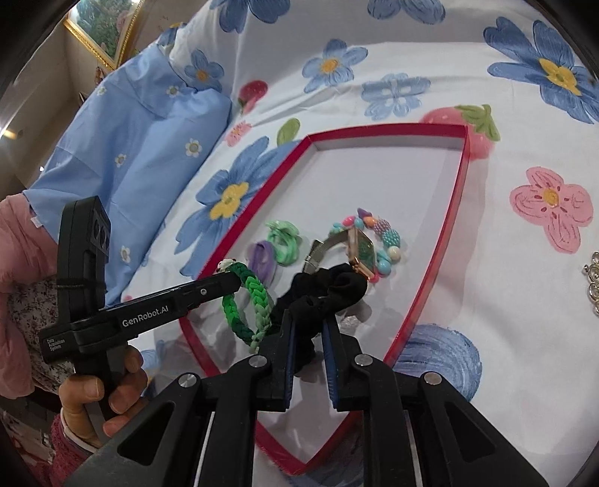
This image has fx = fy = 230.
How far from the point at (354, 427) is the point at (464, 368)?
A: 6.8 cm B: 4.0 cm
A: 6.8 cm
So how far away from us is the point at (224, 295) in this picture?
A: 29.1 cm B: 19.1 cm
B: 19.1 cm
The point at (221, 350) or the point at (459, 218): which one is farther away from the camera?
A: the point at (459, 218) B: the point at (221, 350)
B: the point at (221, 350)
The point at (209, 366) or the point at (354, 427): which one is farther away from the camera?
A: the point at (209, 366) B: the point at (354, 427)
A: the point at (209, 366)
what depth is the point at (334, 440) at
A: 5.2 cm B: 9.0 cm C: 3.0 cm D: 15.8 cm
B: 9.0 cm
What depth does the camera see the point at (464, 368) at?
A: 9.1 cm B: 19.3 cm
A: 9.1 cm
